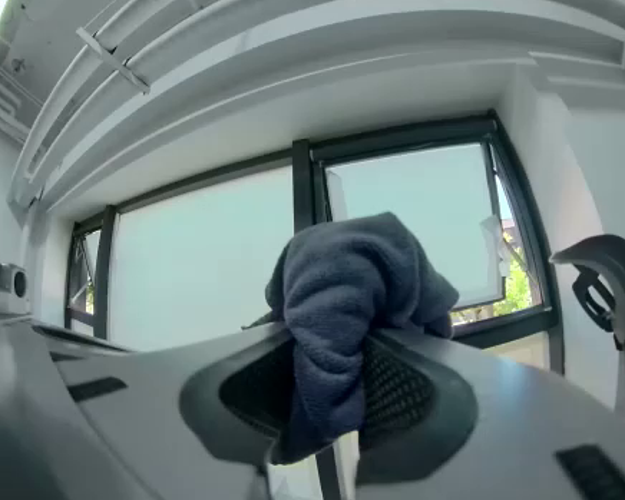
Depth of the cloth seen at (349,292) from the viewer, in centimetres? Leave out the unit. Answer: 8.7
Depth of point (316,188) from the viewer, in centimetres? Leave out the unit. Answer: 87.3
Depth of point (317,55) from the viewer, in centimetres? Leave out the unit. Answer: 61.8
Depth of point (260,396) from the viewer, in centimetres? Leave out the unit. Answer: 7.9
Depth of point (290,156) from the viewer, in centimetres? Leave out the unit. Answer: 96.4
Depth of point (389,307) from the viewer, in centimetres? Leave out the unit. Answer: 9.4
